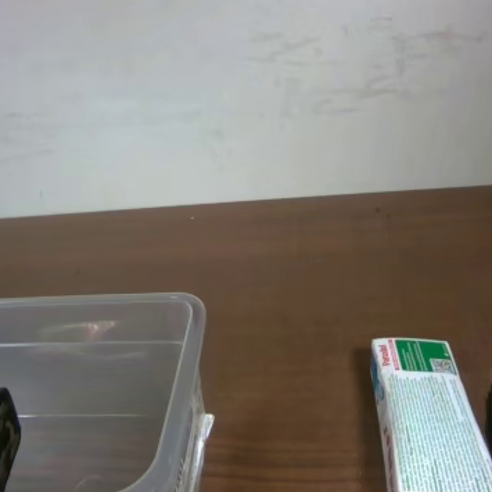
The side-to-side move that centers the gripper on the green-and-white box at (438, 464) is 10.6 cm right.
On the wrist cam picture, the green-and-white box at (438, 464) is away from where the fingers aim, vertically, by 12.7 cm down.
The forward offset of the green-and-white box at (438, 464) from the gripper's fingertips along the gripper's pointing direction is 9.3 cm.
